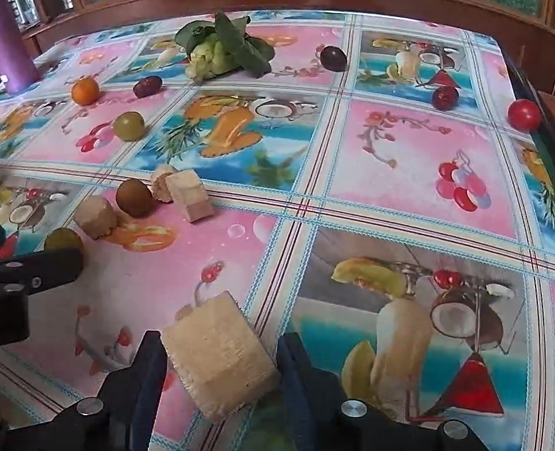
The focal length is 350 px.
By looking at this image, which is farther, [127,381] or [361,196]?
[361,196]

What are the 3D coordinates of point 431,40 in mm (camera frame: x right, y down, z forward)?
(185, -211, 336)

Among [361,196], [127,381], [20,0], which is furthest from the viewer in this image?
[20,0]

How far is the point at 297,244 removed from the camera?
18.1 centimetres

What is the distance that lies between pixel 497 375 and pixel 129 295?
183 millimetres

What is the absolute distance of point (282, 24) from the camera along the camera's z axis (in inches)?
15.15

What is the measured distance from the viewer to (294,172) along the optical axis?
0.220 meters

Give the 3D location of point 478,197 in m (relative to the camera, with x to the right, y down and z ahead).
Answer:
(0.130, -0.019, 0.200)

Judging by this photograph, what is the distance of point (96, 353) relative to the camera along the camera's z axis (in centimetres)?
14.1

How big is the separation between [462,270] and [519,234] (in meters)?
0.057

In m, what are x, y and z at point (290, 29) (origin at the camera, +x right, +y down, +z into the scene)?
(0.025, -0.234, 0.375)

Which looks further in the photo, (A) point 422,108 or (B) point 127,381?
(A) point 422,108

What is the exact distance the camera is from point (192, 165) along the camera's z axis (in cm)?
23.1

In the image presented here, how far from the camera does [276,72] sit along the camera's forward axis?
0.330 m

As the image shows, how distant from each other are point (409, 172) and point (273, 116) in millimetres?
116

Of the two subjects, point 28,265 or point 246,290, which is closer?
point 28,265

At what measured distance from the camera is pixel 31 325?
0.150m

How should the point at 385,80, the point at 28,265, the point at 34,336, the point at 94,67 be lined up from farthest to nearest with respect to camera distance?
the point at 94,67 > the point at 385,80 > the point at 34,336 > the point at 28,265

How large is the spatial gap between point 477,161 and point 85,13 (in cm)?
153.1

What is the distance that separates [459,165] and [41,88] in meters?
0.525

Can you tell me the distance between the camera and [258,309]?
0.157 metres

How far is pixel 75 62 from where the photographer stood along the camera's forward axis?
45.0 cm

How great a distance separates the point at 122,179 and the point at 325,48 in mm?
233
